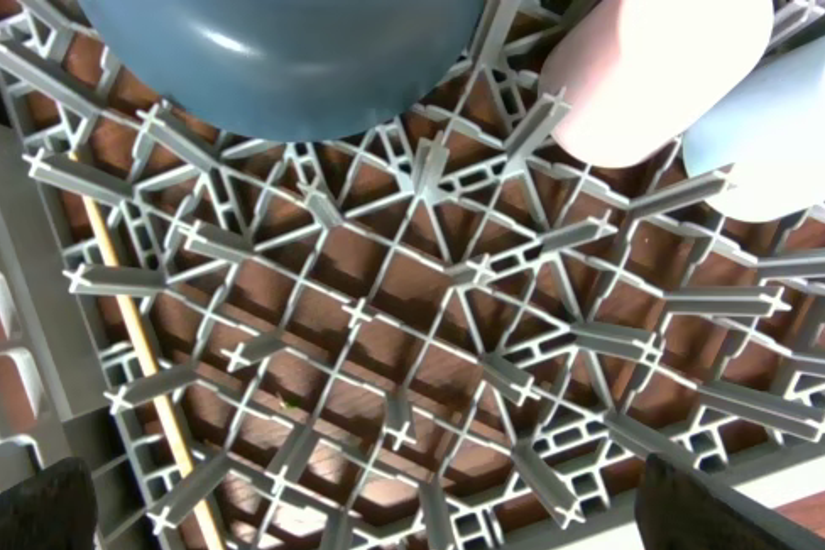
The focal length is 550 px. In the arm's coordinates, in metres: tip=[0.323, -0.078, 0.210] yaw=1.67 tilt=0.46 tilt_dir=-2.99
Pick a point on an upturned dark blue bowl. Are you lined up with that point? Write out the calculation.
Upturned dark blue bowl: at (283, 60)
Spot straight below the gripper: (383, 375)
Offset right in the picture ≈ -0.040 m
Offset up in the picture ≈ 0.136 m
Picture right, in the arm's axes = (cos(yaw), sin(yaw)) = (cos(1.67), sin(1.67)) = (-0.099, 0.995)
Picture up, in the arm's axes = (-sin(yaw), cos(yaw)) = (-0.995, -0.099)
Move = offset right * picture right + offset up * picture up = -0.040 * (-0.099, 0.995) + 0.136 * (-0.995, -0.099) = (-0.131, -0.053) m
New position = tip + move = (0.323, -0.078) + (-0.131, -0.053) = (0.192, -0.131) m
Length of the move = sqrt((-0.131)^2 + (-0.053)^2) = 0.141 m
Lined up (within 0.02 m)? 0.141 >= 0.02, so no
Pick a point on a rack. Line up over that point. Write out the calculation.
Rack: at (344, 322)
Spot straight below the gripper: (383, 375)
Offset right in the picture ≈ -0.023 m
Offset up in the picture ≈ 0.029 m
Picture right, in the arm's axes = (cos(yaw), sin(yaw)) = (cos(1.67), sin(1.67)) = (-0.099, 0.995)
Picture up, in the arm's axes = (-sin(yaw), cos(yaw)) = (-0.995, -0.099)
Move = offset right * picture right + offset up * picture up = -0.023 * (-0.099, 0.995) + 0.029 * (-0.995, -0.099) = (-0.027, -0.026) m
New position = tip + move = (0.323, -0.078) + (-0.027, -0.026) = (0.296, -0.104) m
Length of the move = sqrt((-0.027)^2 + (-0.026)^2) = 0.037 m
Lined up already (within 0.02 m)? 0.037 >= 0.02, so no
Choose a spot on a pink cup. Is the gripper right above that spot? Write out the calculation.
Pink cup: at (655, 70)
Spot straight below the gripper: (383, 375)
Offset right in the picture ≈ 0.105 m
Offset up in the picture ≈ 0.127 m
Picture right, in the arm's axes = (cos(yaw), sin(yaw)) = (cos(1.67), sin(1.67)) = (-0.099, 0.995)
Picture up, in the arm's axes = (-sin(yaw), cos(yaw)) = (-0.995, -0.099)
Move = offset right * picture right + offset up * picture up = 0.105 * (-0.099, 0.995) + 0.127 * (-0.995, -0.099) = (-0.137, 0.092) m
New position = tip + move = (0.323, -0.078) + (-0.137, 0.092) = (0.186, 0.014) m
Length of the move = sqrt((-0.137)^2 + 0.092^2) = 0.165 m
Lined up (within 0.02 m)? 0.165 >= 0.02, so no
